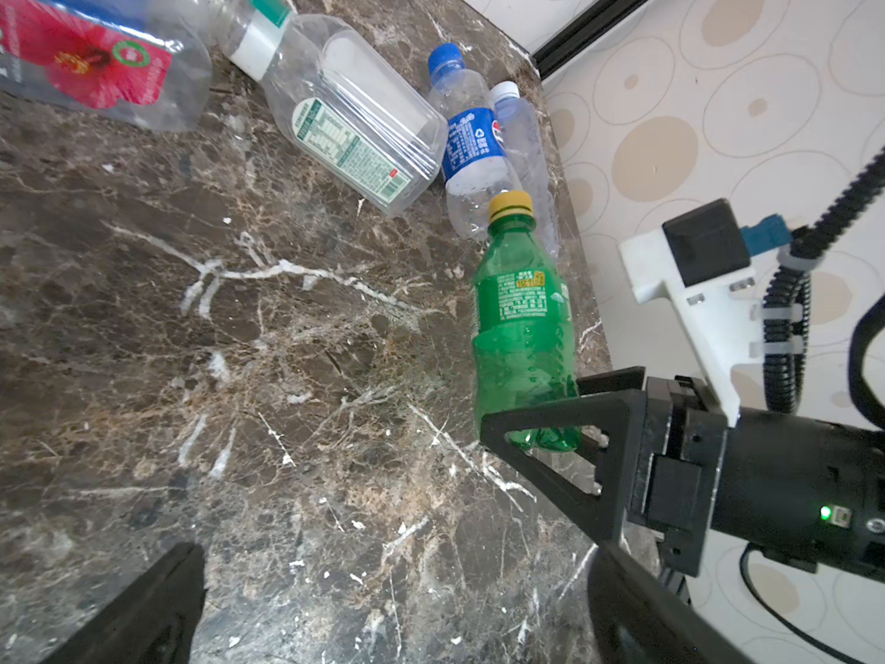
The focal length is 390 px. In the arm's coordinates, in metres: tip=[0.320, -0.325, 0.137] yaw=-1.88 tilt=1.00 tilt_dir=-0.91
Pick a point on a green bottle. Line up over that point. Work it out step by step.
Green bottle: pixel (524, 354)
Spot straight below the gripper: (215, 526)
Offset right in the image: about 0.123 m
Offset up in the image: about 0.080 m
Image right, in the arm's axes = (cos(yaw), sin(yaw)) = (cos(-1.88), sin(-1.88)) = (-0.304, -0.953)
Image up, in the arm's axes = (-sin(yaw), cos(yaw)) = (0.953, -0.304)
Move = offset right * image right + offset up * image up = 0.123 * (-0.304, -0.953) + 0.080 * (0.953, -0.304) = (0.039, -0.142) m
Goal = tip + move = (0.320, -0.325) + (0.039, -0.142) = (0.359, -0.467) m
Length of the move = sqrt(0.039^2 + (-0.142)^2) = 0.147 m
Lined up to begin with (within 0.02 m)? 0.147 >= 0.02, so no
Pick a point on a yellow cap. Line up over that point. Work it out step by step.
Yellow cap: pixel (509, 203)
Spot straight below the gripper: (215, 526)
Offset right in the image: about 0.124 m
Offset up in the image: about 0.173 m
Image right, in the arm's axes = (cos(yaw), sin(yaw)) = (cos(-1.88), sin(-1.88)) = (-0.304, -0.953)
Image up, in the arm's axes = (-sin(yaw), cos(yaw)) = (0.953, -0.304)
Move = offset right * image right + offset up * image up = 0.124 * (-0.304, -0.953) + 0.173 * (0.953, -0.304) = (0.127, -0.171) m
Goal = tip + move = (0.320, -0.325) + (0.127, -0.171) = (0.447, -0.496) m
Length of the move = sqrt(0.127^2 + (-0.171)^2) = 0.213 m
Lined up to begin with (within 0.02 m)? 0.213 >= 0.02, so no
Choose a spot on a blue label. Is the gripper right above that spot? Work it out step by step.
Blue label: pixel (474, 140)
Spot straight below the gripper: (215, 526)
Offset right in the image: about 0.149 m
Offset up in the image: about 0.263 m
Image right, in the arm's axes = (cos(yaw), sin(yaw)) = (cos(-1.88), sin(-1.88)) = (-0.304, -0.953)
Image up, in the arm's axes = (-sin(yaw), cos(yaw)) = (0.953, -0.304)
Move = offset right * image right + offset up * image up = 0.149 * (-0.304, -0.953) + 0.263 * (0.953, -0.304) = (0.205, -0.222) m
Goal = tip + move = (0.320, -0.325) + (0.205, -0.222) = (0.525, -0.547) m
Length of the move = sqrt(0.205^2 + (-0.222)^2) = 0.302 m
Lined up (within 0.02 m)? 0.302 >= 0.02, so no
